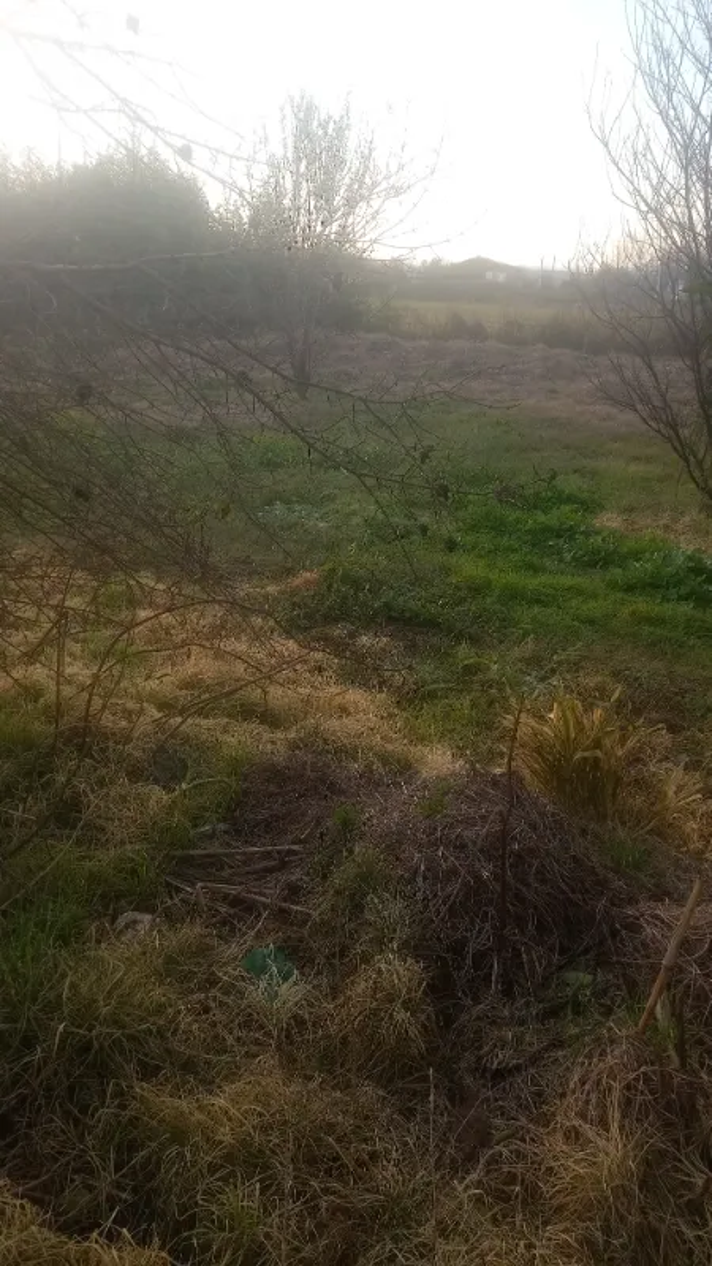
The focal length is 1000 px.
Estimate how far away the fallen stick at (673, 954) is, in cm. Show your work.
Opposite edges: (700, 877), (641, 1034)
True size ≈ 38.6 cm
Size in the image = √((700 - 641)² + (1034 - 877)²) = 168 px
Depth = focal length · true size / size in the image = 1000 · 38.6 / 168 = 229.8 cm
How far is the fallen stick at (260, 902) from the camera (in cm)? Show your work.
Opposite edges: (198, 883), (311, 912)
True size ≈ 38.7 cm
Size in the image = √((311 - 198)² + (912 - 883)²) = 117 px
Depth = focal length · true size / size in the image = 1000 · 38.7 / 117 = 330.8 cm
